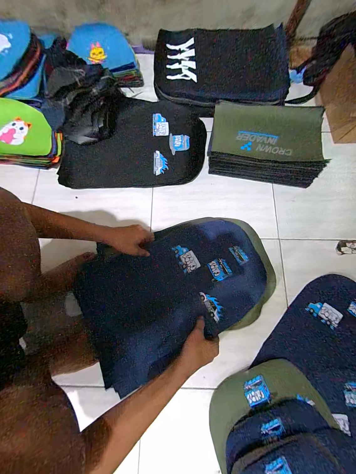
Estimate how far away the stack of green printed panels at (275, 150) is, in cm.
56.8
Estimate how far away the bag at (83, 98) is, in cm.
59.4
